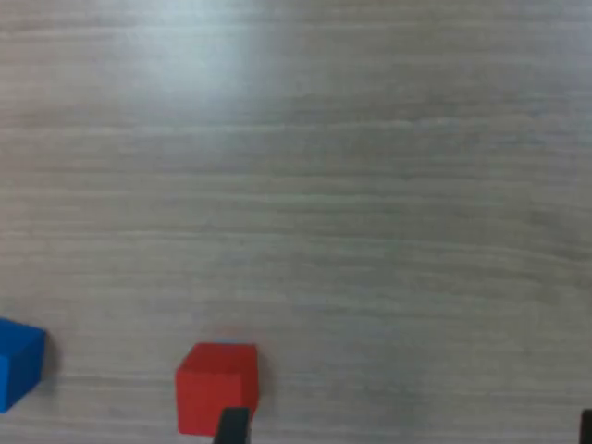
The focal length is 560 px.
<question>Estimate, in the real 3D scene, the distance from the surface at x=221, y=112 to the red cube located at x=217, y=387. Answer in a sentence.</question>
<answer>The straight-line distance between the surface at x=221, y=112 and the red cube located at x=217, y=387 is 102 millimeters.</answer>
<question>Between the surface at x=242, y=29 and the blue cube located at x=18, y=363, what's the distance? Answer in a sentence.</question>
<answer>The surface at x=242, y=29 and the blue cube located at x=18, y=363 sit about 155 millimeters from each other.</answer>
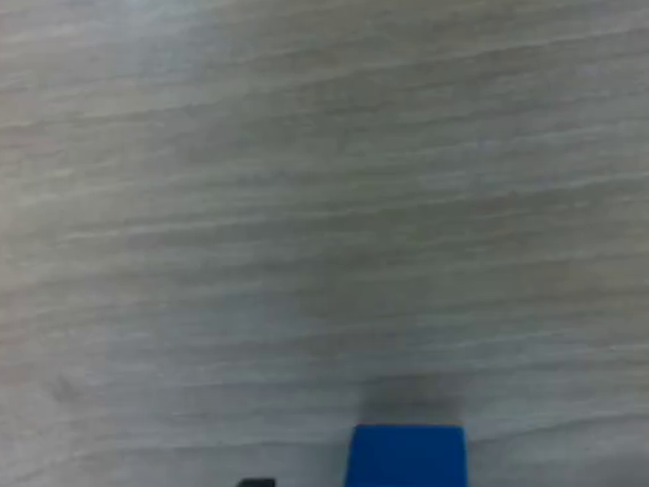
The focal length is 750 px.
<question>Estimate, in the real 3D scene, the distance from the small dark blue cube located at x=407, y=475 to the surface at x=640, y=12. Answer in a sentence.</question>
<answer>The straight-line distance between the small dark blue cube located at x=407, y=475 and the surface at x=640, y=12 is 103 millimeters.</answer>
<question>Between the surface at x=595, y=409 and the surface at x=63, y=163, what's the distance? Answer in a sentence.</question>
<answer>The surface at x=595, y=409 and the surface at x=63, y=163 sit about 132 millimeters from each other.</answer>
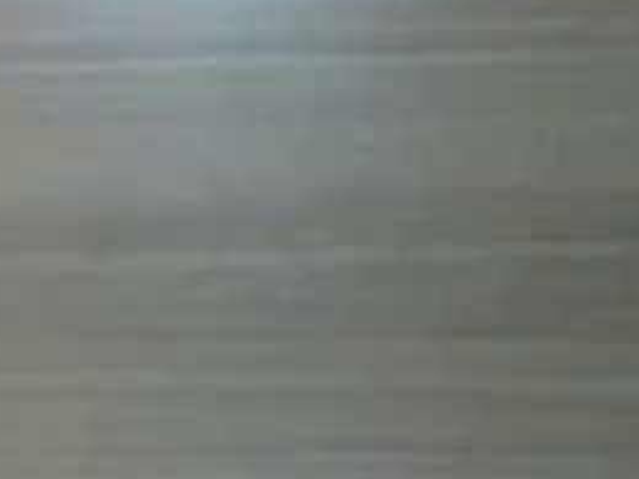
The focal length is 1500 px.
<question>Estimate, in the real 3D scene, the distance from the surface at x=124, y=372 to the surface at x=43, y=244. Answer in a sentence.</question>
<answer>The straight-line distance between the surface at x=124, y=372 and the surface at x=43, y=244 is 30 millimeters.</answer>
<question>Between the surface at x=350, y=175 and the surface at x=234, y=45, what's the distance? Answer in a sentence.</question>
<answer>The surface at x=350, y=175 and the surface at x=234, y=45 sit about 32 millimeters from each other.</answer>
